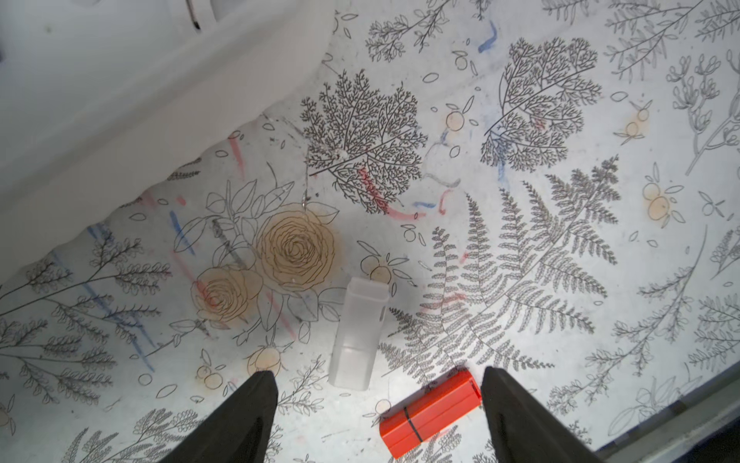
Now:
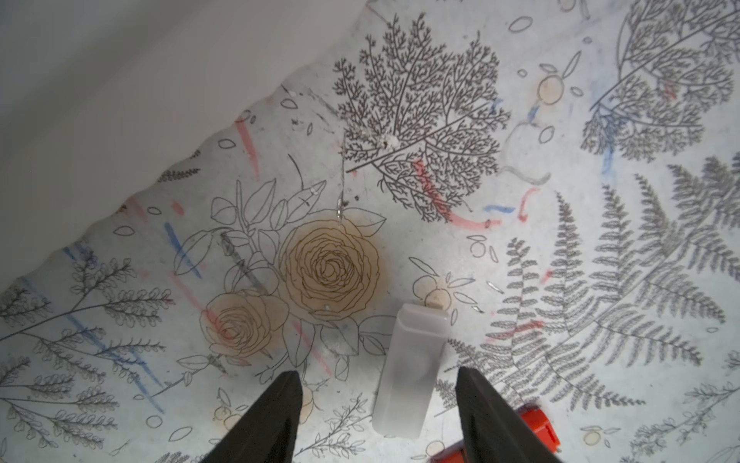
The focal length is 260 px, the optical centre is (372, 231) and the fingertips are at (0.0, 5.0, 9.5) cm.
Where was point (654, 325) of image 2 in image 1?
[552, 299]
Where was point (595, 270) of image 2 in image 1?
[501, 253]
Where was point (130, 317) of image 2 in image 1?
[135, 286]
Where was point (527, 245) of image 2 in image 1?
[446, 232]
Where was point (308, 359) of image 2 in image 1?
[277, 323]
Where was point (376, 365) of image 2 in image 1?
[332, 329]
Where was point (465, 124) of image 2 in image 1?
[396, 143]
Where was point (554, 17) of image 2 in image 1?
[453, 74]
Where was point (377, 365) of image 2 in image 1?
[333, 330]
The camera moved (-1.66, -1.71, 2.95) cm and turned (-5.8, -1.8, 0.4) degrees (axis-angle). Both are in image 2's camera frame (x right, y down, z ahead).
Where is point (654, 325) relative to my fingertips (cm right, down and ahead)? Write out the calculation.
Same point in image 1: (552, 299)
Lens distortion: small
Corrected for the turn = (552, 299) rotated by (5.8, 1.8, -0.4) degrees = (561, 271)
Disparity in x = 561 - 654 = -93 px
Pixels from centre = 561 - 372 = 189 px
Depth = (focal length * move right - pixels from centre * move ahead) / disparity = (260 * (-1.66) - 189 * 2.95) / (-93) = (-431.6 - 557.55) / (-93) = -989.15 / (-93) = 10.6 cm
Right of the camera: about 11.5 cm
Down from the camera: about 3.6 cm
From the fingertips = (right, down, depth) - fingertips = (11.5, 3.6, 10.6) - (0.0, 5.0, 9.5) = (11.5, -1.4, 1.1) cm
Between the fingers? no
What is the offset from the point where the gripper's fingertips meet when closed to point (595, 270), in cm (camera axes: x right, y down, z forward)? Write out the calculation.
Same point in image 1: (501, 253)
Lens distortion: small
Corrected for the turn = (501, 253) rotated by (5.8, 1.8, -0.4) degrees = (511, 226)
Disparity in x = 511 - 595 = -84 px
Pixels from centre = 511 - 372 = 139 px
Depth = (focal length * move right - pixels from centre * move ahead) / disparity = (260 * (-1.66) - 139 * 2.95) / (-84) = (-431.6 - 410.05) / (-84) = -841.65 / (-84) = 10.0 cm
Right of the camera = (x - centre x) * depth / focal length = (595 - 372) * 10.0 / 260 = 8.6 cm
Down from the camera = (y - centre y) * depth / focal length = (270 - 231) * 10.0 / 260 = 1.5 cm
From the fingertips = (right, down, depth) - fingertips = (8.6, 1.5, 10.0) - (0.0, 5.0, 9.5) = (8.6, -3.5, 0.5) cm
Between the fingers? no
